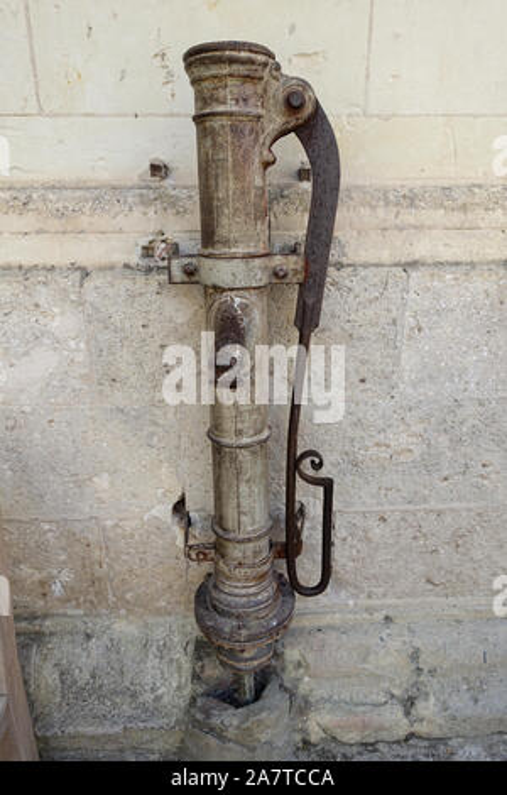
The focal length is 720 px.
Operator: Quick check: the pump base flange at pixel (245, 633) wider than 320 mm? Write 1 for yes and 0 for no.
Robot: 0
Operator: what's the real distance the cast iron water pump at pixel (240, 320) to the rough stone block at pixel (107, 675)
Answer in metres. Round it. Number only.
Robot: 0.97
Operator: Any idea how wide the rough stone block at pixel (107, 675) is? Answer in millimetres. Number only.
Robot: 392
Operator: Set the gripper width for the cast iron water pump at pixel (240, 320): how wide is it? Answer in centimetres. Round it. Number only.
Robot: 19
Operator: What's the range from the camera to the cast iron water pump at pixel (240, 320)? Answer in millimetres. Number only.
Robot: 1342
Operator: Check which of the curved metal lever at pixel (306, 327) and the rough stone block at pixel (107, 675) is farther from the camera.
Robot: rough stone block
